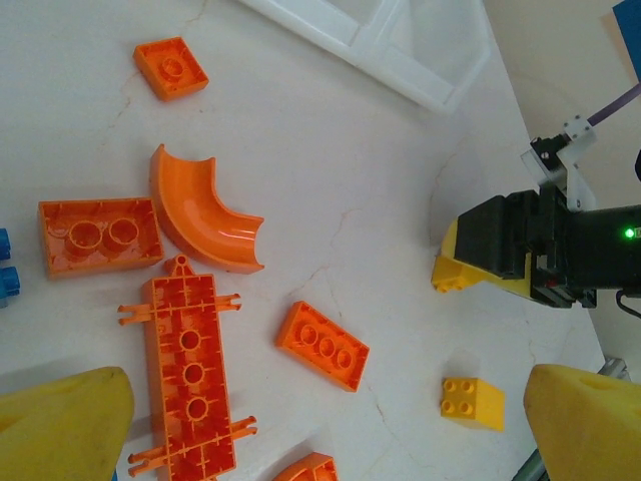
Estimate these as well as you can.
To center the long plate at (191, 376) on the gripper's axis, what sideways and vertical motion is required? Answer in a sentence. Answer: Aligning the claw with the long plate at (191, 376) in the gripper's own frame takes 0.064 m left and 0.069 m down.
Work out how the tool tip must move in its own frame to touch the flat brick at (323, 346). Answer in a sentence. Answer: The hand-frame displacement from the fingertips to the flat brick at (323, 346) is 0.001 m left, 0.101 m down and 0.131 m forward.
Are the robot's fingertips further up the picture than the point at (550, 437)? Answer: Yes.
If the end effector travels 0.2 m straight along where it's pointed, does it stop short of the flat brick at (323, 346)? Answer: No.
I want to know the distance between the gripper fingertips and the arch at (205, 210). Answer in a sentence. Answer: Distance from the claw tips to the arch at (205, 210) is estimated at 0.154 m.
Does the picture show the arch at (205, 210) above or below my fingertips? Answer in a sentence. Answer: The arch at (205, 210) appears above the fingertips in the picture.
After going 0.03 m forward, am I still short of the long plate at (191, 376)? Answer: Yes.
